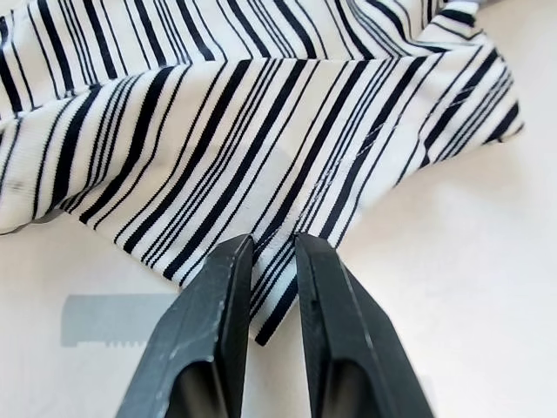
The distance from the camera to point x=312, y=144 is 109 mm.
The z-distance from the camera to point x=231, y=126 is 108 mm.
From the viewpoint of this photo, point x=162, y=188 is 107 mm away.
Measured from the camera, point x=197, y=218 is 106 mm away.
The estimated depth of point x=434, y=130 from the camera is 110 mm.
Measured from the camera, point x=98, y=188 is 104 mm away.
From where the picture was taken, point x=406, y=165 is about 110 mm away.
